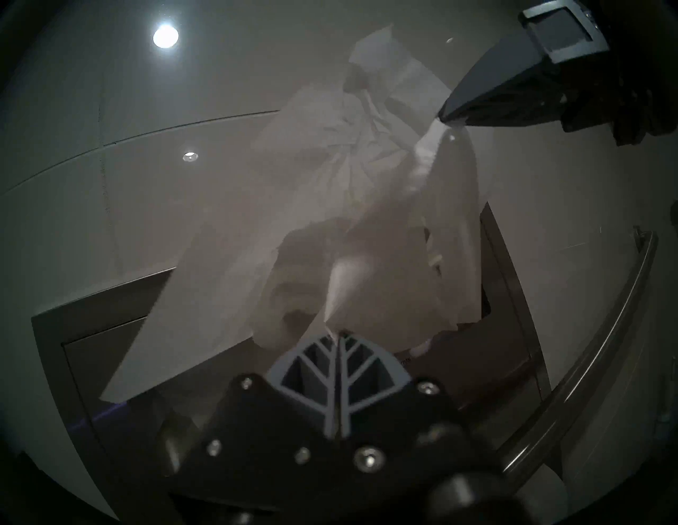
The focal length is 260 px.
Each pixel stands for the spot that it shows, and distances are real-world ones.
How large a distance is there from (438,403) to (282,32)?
366 mm

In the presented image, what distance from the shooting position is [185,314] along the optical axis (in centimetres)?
16.8

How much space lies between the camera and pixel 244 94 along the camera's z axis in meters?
0.222

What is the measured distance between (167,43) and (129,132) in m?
0.121

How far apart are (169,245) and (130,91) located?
0.158m

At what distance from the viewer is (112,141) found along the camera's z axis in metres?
0.175

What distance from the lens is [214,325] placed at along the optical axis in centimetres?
17.3

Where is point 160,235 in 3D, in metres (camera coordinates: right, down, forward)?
(-0.131, -0.021, 0.177)

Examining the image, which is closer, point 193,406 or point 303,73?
point 193,406

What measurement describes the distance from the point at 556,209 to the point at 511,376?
265mm

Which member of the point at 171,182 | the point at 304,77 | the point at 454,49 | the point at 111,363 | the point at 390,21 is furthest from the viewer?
the point at 454,49

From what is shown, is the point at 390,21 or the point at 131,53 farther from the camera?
the point at 390,21

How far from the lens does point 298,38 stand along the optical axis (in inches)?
10.12

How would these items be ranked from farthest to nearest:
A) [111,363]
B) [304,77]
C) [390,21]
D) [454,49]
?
1. [454,49]
2. [390,21]
3. [304,77]
4. [111,363]

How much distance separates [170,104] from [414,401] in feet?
0.911

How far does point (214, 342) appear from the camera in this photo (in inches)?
6.75

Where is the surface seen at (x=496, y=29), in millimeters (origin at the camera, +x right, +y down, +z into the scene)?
(353, -523, 443)

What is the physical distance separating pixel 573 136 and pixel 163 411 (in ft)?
2.513

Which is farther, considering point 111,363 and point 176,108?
point 176,108

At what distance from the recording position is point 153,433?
146 mm

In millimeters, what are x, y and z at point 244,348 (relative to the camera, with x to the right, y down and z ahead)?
(-67, 61, 180)

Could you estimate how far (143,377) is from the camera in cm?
15.1

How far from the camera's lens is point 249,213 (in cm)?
20.0
